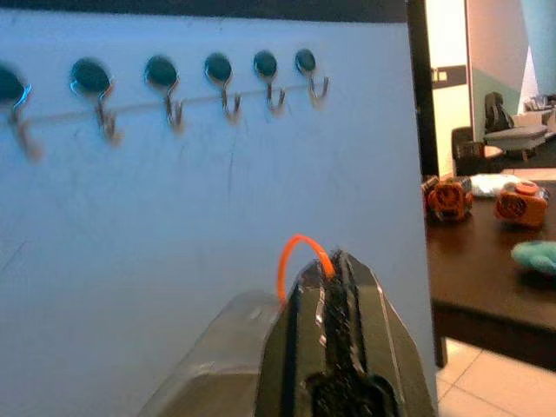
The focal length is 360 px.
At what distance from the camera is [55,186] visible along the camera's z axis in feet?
0.637

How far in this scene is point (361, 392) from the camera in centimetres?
6.3

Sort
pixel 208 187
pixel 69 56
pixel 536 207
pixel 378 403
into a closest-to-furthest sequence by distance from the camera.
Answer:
pixel 378 403 < pixel 69 56 < pixel 208 187 < pixel 536 207

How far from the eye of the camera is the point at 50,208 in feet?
0.634

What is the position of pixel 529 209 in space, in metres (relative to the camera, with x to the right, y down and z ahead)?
(0.523, 0.002, 0.742)

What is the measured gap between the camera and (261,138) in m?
0.276

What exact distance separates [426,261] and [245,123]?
300mm

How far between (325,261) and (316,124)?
22.9cm

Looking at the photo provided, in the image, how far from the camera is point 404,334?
0.249 ft

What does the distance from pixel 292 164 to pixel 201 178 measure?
8.3cm

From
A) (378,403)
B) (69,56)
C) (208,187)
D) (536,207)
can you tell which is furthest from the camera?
(536,207)

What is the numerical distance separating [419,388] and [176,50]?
9.20 inches

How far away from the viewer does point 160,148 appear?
0.749 ft

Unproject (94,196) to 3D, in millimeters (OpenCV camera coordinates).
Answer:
(-109, -7, 206)

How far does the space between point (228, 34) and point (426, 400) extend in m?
0.255

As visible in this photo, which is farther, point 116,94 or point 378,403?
point 116,94

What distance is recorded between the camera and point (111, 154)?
0.211m

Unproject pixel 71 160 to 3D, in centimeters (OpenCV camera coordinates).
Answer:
(-11.8, -2.7, 19.8)

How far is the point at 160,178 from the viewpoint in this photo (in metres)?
0.229

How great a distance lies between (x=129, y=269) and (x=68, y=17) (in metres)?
0.146

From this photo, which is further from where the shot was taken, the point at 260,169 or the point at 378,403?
the point at 260,169

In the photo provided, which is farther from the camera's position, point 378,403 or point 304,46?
point 304,46

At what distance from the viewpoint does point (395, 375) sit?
65 millimetres
